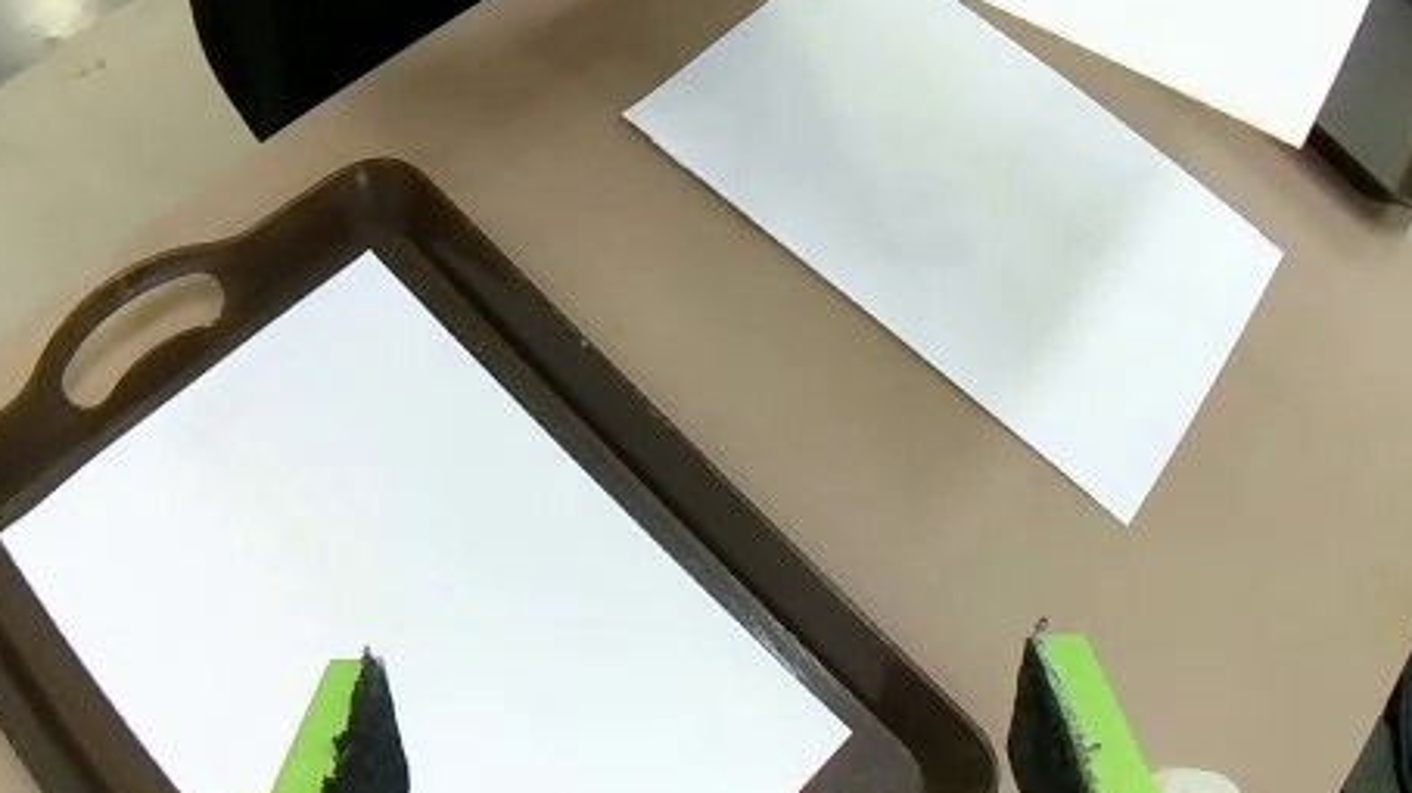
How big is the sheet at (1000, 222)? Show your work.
Actual size ≈ 31.4 cm
Edge pixels: (749, 19), (1209, 391)
Apparent size = √((1209 - 749)² + (391 - 19)²) = 592 px
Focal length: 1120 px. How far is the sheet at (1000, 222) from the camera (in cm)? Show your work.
Distance = focal length × actual size / apparent size = 1120 × 31.4 / 592 = 59.4 cm
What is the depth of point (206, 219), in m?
0.499
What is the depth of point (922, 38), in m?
0.610
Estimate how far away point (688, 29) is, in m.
0.589
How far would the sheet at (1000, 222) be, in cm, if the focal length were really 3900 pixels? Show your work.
Distance = focal length × actual size / apparent size = 3900 × 31.4 / 592 = 206.9 cm
